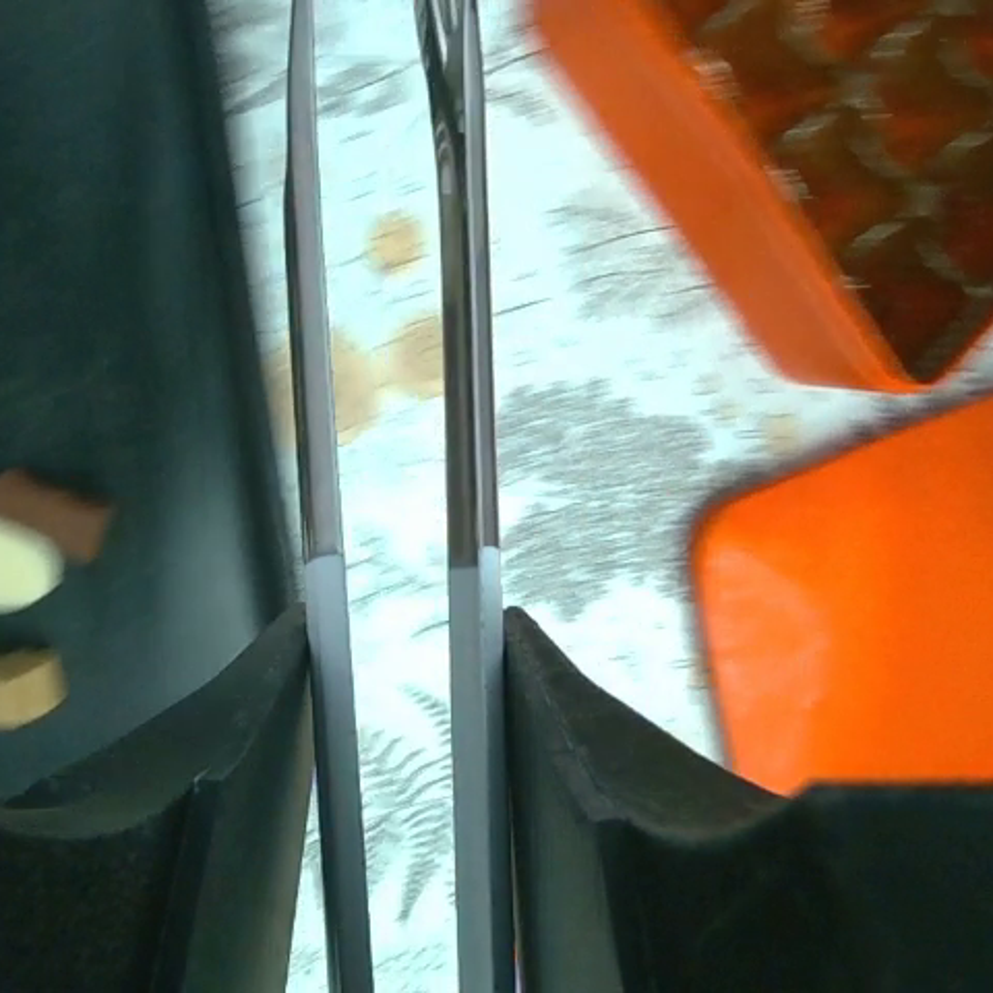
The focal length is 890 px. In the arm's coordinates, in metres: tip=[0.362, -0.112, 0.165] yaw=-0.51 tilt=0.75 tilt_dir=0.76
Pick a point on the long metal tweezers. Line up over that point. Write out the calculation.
Long metal tweezers: at (452, 50)
Spot straight below the gripper: (409, 618)
Error right in the picture ≈ 0.007 m
Error up in the picture ≈ 0.091 m
Picture right, in the arm's axes = (cos(yaw), sin(yaw)) = (cos(-0.51), sin(-0.51)) = (0.873, -0.488)
Picture up, in the arm's axes = (-sin(yaw), cos(yaw)) = (0.488, 0.873)
Move = error right × picture right + error up × picture up = 0.007 × (0.873, -0.488) + 0.091 × (0.488, 0.873) = (0.051, 0.076) m
Target = tip + move = (0.362, -0.112) + (0.051, 0.076) = (0.413, -0.036) m
Distance to move = √(0.051² + 0.076²) = 0.092 m
Lined up to begin with (within 0.02 m)? 0.092 ≥ 0.02, so no
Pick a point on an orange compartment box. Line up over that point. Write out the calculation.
Orange compartment box: at (884, 145)
Spot straight below the gripper: (409, 618)
Error right in the picture ≈ 0.191 m
Error up in the picture ≈ 0.114 m
Picture right, in the arm's axes = (cos(yaw), sin(yaw)) = (cos(-0.51), sin(-0.51)) = (0.873, -0.488)
Picture up, in the arm's axes = (-sin(yaw), cos(yaw)) = (0.488, 0.873)
Move = error right × picture right + error up × picture up = 0.191 × (0.873, -0.488) + 0.114 × (0.488, 0.873) = (0.222, 0.006) m
Target = tip + move = (0.362, -0.112) + (0.222, 0.006) = (0.584, -0.106) m
Distance to move = √(0.222² + 0.006²) = 0.222 m
Lined up to begin with (within 0.02 m)? 0.222 ≥ 0.02, so no
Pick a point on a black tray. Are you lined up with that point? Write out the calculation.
Black tray: at (85, 301)
Spot straight below the gripper: (409, 618)
Error right in the picture ≈ -0.061 m
Error up in the picture ≈ 0.061 m
Picture right, in the arm's axes = (cos(yaw), sin(yaw)) = (cos(-0.51), sin(-0.51)) = (0.873, -0.488)
Picture up, in the arm's axes = (-sin(yaw), cos(yaw)) = (0.488, 0.873)
Move = error right × picture right + error up × picture up = -0.061 × (0.873, -0.488) + 0.061 × (0.488, 0.873) = (-0.023, 0.083) m
Target = tip + move = (0.362, -0.112) + (-0.023, 0.083) = (0.339, -0.029) m
Distance to move = √((-0.023)² + 0.083²) = 0.086 m
Lined up (within 0.02 m)? 0.086 ≥ 0.02, so no
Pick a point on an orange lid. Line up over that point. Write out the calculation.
Orange lid: at (896, 580)
Spot straight below the gripper: (409, 618)
Error right in the picture ≈ 0.248 m
Error up in the picture ≈ -0.044 m (measured in the arm's xy plane; from this camera angle, the point appears above the landing spot)
Picture right, in the arm's axes = (cos(yaw), sin(yaw)) = (cos(-0.51), sin(-0.51)) = (0.873, -0.488)
Picture up, in the arm's axes = (-sin(yaw), cos(yaw)) = (0.488, 0.873)
Move = error right × picture right + error up × picture up = 0.248 × (0.873, -0.488) + (-0.044) × (0.488, 0.873) = (0.195, -0.159) m
Target = tip + move = (0.362, -0.112) + (0.195, -0.159) = (0.557, -0.271) m
Distance to move = √(0.195² + (-0.159)²) = 0.252 m
Lined up to begin with (within 0.02 m)? 0.252 ≥ 0.02, so no
